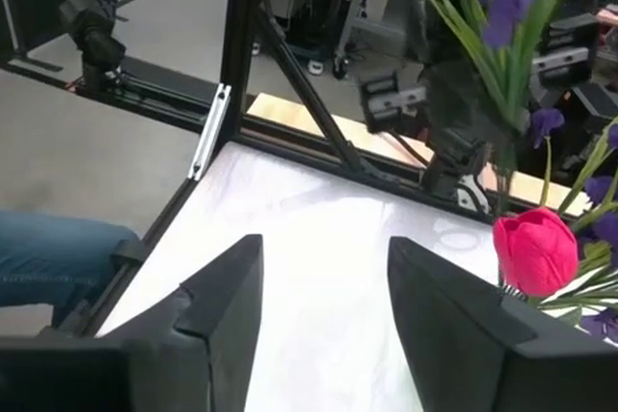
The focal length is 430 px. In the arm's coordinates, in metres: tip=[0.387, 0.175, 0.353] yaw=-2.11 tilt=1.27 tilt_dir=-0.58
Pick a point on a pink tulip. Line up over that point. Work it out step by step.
Pink tulip: at (537, 248)
Going straight down, the gripper lands: below the picture
Gap right in the picture ~ 0.110 m
Gap up in the picture ~ 0.058 m
Picture right, in the arm's axes = (cos(yaw), sin(yaw)) = (cos(-2.11), sin(-2.11)) = (-0.513, -0.858)
Picture up, in the arm's axes = (-sin(yaw), cos(yaw)) = (0.858, -0.513)
Move = gap right * picture right + gap up * picture up = 0.110 * (-0.513, -0.858) + 0.058 * (0.858, -0.513) = (-0.007, -0.124) m
Target = tip + move = (0.387, 0.175) + (-0.007, -0.124) = (0.380, 0.051) m
Distance to move = sqrt((-0.007)**2 + (-0.124)**2) = 0.124 m
Lined up already (within 0.02 m)? 0.124 >= 0.02, so no
